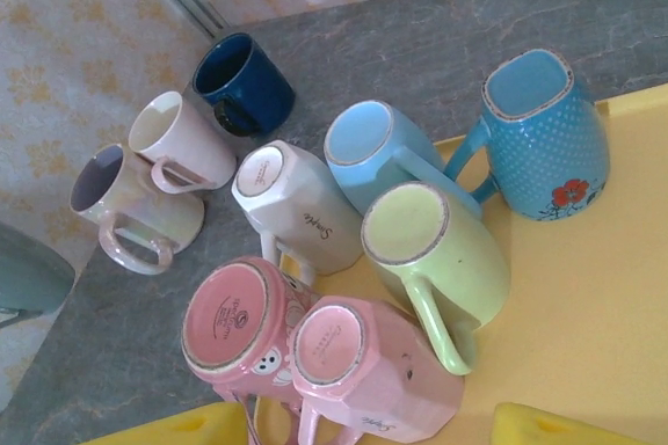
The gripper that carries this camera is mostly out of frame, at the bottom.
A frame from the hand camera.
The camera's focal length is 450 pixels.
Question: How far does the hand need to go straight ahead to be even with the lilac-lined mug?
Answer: Approx. 0.363 metres.

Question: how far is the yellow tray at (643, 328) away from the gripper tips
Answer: Approx. 0.252 metres.

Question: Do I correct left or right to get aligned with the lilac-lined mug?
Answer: Left.

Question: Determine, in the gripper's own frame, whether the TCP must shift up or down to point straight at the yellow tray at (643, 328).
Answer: Down.

